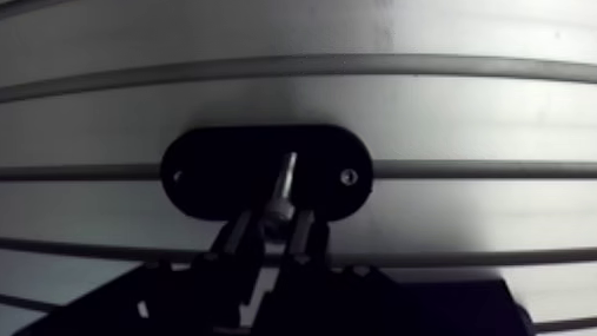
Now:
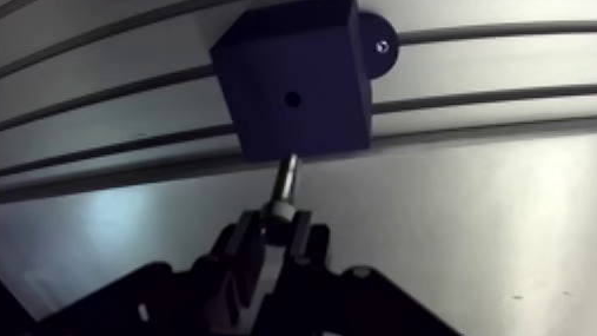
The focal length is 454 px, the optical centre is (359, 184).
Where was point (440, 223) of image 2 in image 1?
out of view
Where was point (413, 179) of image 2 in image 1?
out of view
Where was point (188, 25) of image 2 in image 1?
hidden
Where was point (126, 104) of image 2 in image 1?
out of view
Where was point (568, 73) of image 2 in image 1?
out of view
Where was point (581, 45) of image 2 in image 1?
out of view
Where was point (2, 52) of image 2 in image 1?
[19, 223]
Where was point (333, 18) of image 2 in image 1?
out of view
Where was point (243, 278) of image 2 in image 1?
on the gripper
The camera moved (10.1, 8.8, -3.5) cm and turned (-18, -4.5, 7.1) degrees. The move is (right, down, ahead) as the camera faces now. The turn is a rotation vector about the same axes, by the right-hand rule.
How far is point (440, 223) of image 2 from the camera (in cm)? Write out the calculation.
Match in image 1: out of view, so can't triangulate
Estimated depth ≈ 37.4 cm
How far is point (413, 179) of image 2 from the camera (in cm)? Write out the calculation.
Match in image 1: out of view, so can't triangulate
Estimated depth ≈ 34.8 cm
